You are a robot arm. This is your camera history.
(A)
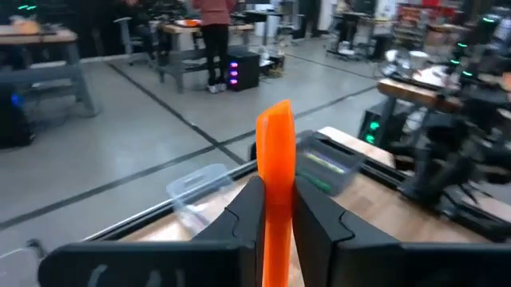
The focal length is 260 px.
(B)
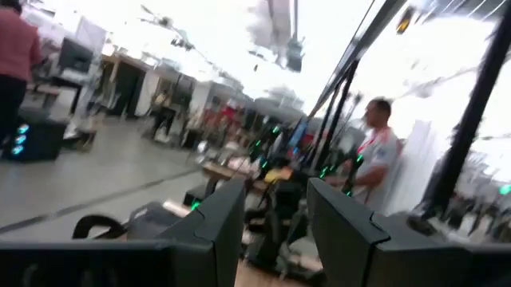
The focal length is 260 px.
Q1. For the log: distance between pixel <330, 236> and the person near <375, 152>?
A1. Approx. 6.8 ft

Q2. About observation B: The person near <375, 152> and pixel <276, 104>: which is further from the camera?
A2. Pixel <276, 104>

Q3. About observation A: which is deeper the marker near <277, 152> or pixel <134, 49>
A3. Pixel <134, 49>

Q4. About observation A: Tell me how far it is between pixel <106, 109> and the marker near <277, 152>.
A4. Approx. 11.3 ft

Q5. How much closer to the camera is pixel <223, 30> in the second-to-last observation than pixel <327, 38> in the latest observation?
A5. 2.4 ft

